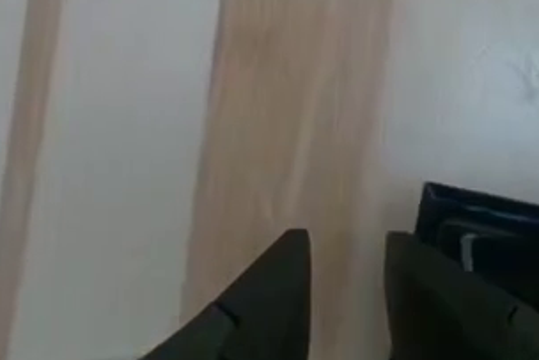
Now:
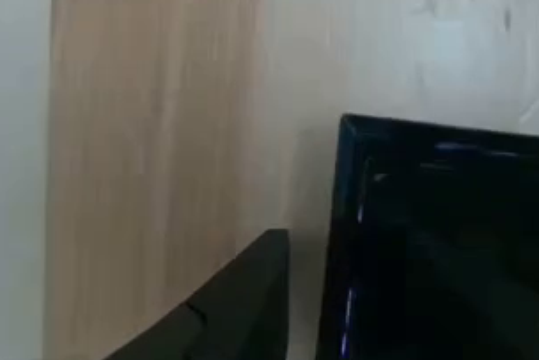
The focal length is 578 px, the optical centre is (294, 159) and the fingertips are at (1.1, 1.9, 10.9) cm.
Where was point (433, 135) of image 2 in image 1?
[506, 207]
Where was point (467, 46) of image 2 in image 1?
out of view
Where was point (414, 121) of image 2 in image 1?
[489, 194]
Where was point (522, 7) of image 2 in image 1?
out of view
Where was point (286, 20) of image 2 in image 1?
[402, 100]
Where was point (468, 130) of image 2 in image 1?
out of view
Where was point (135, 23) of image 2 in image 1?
[278, 98]
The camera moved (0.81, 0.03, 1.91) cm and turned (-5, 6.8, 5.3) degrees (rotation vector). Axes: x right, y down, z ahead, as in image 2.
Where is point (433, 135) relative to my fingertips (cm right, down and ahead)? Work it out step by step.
Same point in image 1: (506, 207)
Lens distortion: small
Corrected for the turn = (506, 207) rotated by (5, -6.8, -5.3) degrees = (432, 140)
Parallax in y = 140 - 135 = 5 px, too small to triangulate
Depth by eye ~ 9.5 cm
Right of the camera = (x - centre x) * depth / focal length = (433 - 294) * 9.5 / 578 = 2.3 cm
Down from the camera = (y - centre y) * depth / focal length = (135 - 159) * 9.5 / 578 = -0.4 cm
Offset = (right, down, depth) - fingertips = (2.3, -0.4, 9.5) - (1.1, 1.9, 10.9) = (1.2, -2.3, -1.4) cm
Would the fingertips close on that exact spot? no
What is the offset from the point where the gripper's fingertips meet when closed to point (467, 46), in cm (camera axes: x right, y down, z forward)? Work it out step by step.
Same point in image 1: out of view, so can't triangulate
Depth by eye ~ 10.5 cm
Right of the camera = (x - centre x) * depth / focal length = (467 - 294) * 10.5 / 578 = 3.1 cm
Down from the camera = (y - centre y) * depth / focal length = (46 - 159) * 10.5 / 578 = -2.1 cm
Offset = (right, down, depth) - fingertips = (3.1, -2.1, 10.5) - (1.1, 1.9, 10.9) = (2.0, -4.0, -0.4) cm
Would the fingertips close on that exact spot? no
